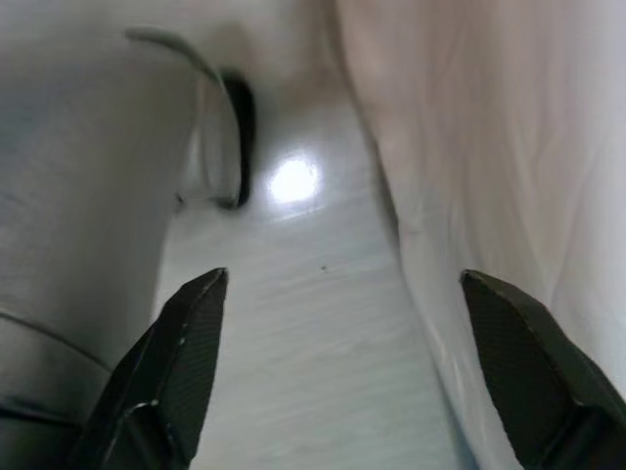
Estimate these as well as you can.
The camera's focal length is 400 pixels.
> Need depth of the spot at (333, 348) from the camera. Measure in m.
0.712 m.
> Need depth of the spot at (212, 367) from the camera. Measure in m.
0.093 m.
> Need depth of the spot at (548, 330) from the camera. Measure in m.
0.080 m.
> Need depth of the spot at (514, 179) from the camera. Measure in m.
0.223 m.
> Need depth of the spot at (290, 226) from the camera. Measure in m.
0.605 m.
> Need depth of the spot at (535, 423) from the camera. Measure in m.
0.078 m.
